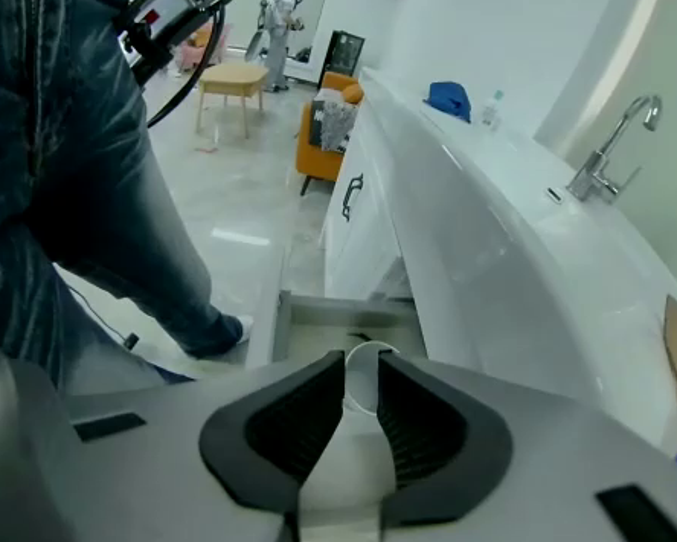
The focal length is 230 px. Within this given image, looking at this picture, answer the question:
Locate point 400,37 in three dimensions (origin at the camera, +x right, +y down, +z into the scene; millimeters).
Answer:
(610, -2434, 1607)

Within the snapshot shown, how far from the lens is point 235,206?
3.833 feet

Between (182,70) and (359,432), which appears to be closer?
(359,432)

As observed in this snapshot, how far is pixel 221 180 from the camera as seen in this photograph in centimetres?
125.4

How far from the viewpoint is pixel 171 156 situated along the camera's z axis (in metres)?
1.27

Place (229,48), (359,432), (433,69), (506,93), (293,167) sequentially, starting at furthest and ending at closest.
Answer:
(229,48)
(293,167)
(433,69)
(506,93)
(359,432)

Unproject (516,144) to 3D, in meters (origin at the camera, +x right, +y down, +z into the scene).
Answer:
(0.520, -0.359, 0.488)

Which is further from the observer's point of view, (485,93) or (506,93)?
(485,93)

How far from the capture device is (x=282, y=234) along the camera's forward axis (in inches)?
44.87

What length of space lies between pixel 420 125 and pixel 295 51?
447.8 centimetres

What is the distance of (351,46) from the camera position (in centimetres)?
244.5

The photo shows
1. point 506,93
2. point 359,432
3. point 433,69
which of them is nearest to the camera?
point 359,432

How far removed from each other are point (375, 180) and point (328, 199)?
1.03m

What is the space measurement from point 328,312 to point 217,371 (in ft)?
2.21

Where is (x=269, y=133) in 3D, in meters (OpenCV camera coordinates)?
(-0.632, -1.182, 1.746)

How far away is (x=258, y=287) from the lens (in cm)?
93.7

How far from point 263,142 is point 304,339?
5.921ft

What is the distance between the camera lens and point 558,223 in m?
0.29

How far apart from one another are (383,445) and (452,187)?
31.1 centimetres

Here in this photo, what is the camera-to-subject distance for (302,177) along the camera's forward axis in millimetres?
1467

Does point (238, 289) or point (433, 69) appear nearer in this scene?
point (238, 289)

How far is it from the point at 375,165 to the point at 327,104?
79.1 cm

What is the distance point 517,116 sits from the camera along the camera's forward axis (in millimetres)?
506
